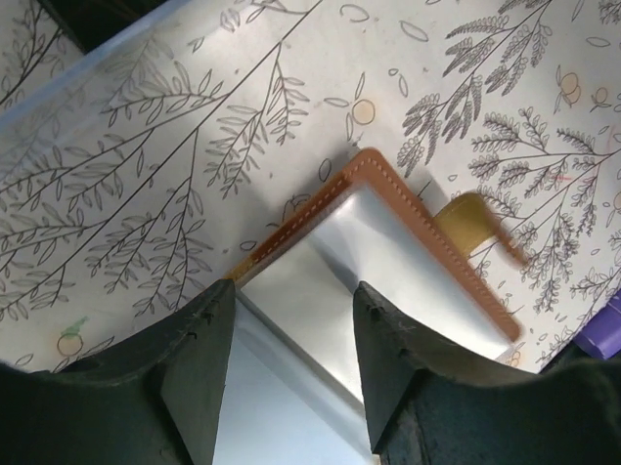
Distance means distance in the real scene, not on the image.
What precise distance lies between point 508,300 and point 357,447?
9.8cm

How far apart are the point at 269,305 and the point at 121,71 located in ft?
0.303

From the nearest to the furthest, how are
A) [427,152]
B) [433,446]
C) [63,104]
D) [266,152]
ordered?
[433,446], [63,104], [266,152], [427,152]

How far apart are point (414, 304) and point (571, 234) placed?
0.102m

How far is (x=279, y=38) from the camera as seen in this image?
14.1 centimetres

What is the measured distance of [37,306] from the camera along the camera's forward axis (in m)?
0.133

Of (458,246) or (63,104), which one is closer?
(63,104)

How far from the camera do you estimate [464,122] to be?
6.79 inches

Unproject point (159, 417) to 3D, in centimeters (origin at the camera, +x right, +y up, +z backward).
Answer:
(-2.5, -3.1, -6.9)

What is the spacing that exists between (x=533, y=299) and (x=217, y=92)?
17.6 centimetres

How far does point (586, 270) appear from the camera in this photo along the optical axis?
0.216 metres

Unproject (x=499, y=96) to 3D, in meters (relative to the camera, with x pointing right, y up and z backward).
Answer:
(0.078, 0.056, -0.175)

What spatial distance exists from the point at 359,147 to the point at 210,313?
0.086 metres

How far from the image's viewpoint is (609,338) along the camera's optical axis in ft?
0.739

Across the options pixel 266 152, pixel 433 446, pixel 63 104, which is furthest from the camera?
pixel 266 152

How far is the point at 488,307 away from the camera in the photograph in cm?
16.7

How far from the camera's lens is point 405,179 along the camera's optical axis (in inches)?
6.66

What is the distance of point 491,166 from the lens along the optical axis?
0.182 meters

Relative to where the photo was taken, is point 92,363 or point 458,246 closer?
point 92,363

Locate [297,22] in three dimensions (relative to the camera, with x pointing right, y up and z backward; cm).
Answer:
(-0.4, 7.1, -14.2)

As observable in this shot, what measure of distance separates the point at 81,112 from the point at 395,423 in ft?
0.401

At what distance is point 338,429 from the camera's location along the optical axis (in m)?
0.176

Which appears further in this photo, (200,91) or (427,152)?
(427,152)
